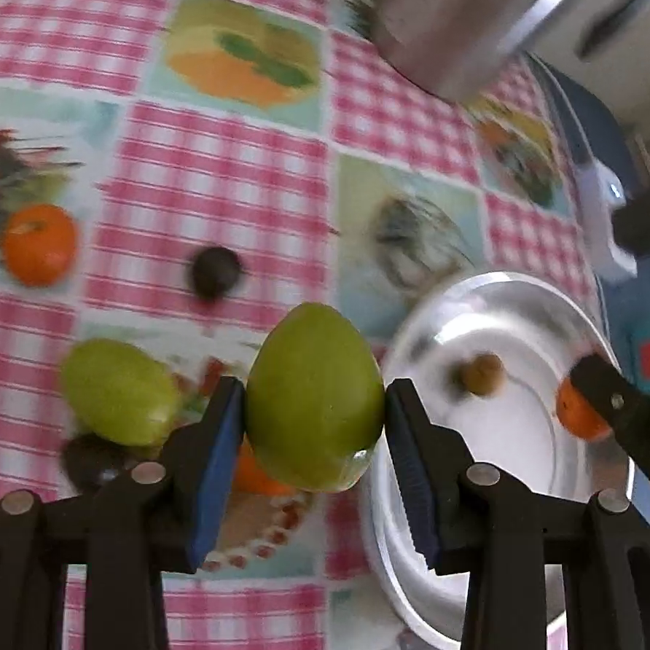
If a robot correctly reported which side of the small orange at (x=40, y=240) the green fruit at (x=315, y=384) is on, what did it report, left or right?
right

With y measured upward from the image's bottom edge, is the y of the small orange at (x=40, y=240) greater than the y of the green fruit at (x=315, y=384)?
yes

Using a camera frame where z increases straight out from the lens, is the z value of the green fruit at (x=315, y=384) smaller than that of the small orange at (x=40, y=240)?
yes

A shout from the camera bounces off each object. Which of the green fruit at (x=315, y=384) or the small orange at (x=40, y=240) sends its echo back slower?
the small orange

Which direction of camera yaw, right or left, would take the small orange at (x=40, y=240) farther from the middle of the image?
right

